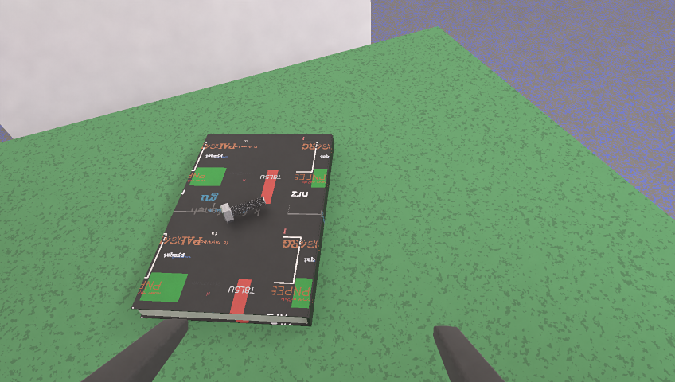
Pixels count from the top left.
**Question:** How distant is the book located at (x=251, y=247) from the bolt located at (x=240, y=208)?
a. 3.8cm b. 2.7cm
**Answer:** a. 3.8cm

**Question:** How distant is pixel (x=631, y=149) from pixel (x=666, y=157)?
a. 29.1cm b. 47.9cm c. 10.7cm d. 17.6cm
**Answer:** c. 10.7cm

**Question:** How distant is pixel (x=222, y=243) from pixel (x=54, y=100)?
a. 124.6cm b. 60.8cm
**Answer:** b. 60.8cm

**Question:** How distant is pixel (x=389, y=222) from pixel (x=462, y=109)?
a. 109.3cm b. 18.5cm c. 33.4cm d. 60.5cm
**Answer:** b. 18.5cm

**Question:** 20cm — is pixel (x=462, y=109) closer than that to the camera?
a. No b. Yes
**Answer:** a. No

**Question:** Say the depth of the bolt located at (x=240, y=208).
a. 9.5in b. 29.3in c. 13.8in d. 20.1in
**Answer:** c. 13.8in

